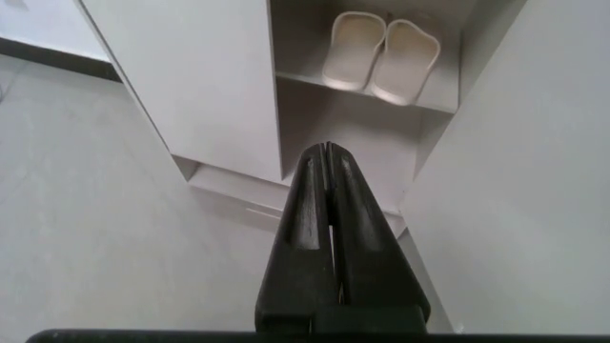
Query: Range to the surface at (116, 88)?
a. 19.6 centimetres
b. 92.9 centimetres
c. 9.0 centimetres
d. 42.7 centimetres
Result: b
